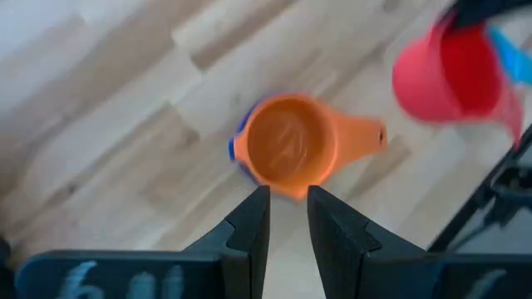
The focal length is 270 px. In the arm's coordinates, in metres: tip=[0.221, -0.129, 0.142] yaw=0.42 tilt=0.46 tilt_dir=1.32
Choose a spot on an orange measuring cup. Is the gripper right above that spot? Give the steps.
Orange measuring cup: at (300, 139)
Where the gripper would land: (230, 173)
Error right in the image ≈ 0.066 m
Error up in the image ≈ 0.032 m
Image right, in the arm's axes = (cos(yaw), sin(yaw)) = (cos(0.42), sin(0.42)) = (0.913, 0.408)
Image up, in the arm's axes = (-sin(yaw), cos(yaw)) = (-0.408, 0.913)
Move = error right × image right + error up × image up = 0.066 × (0.913, 0.408) + 0.032 × (-0.408, 0.913) = (0.047, 0.056) m
Goal = tip + move = (0.221, -0.129) + (0.047, 0.056) = (0.268, -0.073) m
Length of the move = √(0.047² + 0.056²) = 0.073 m
Lined up (within 0.02 m)? 0.073 ≥ 0.02, so no
